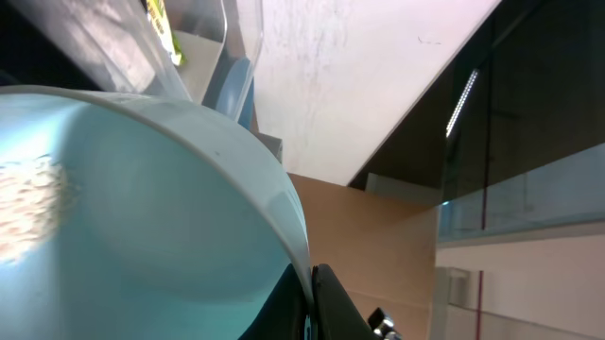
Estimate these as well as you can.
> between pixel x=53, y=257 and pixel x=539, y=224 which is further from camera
pixel x=539, y=224
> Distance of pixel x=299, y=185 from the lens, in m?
1.31
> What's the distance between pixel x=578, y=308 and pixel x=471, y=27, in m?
1.46
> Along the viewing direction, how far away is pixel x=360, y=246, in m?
1.25
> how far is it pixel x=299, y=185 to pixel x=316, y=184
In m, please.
0.07
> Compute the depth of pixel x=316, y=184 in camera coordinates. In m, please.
1.32
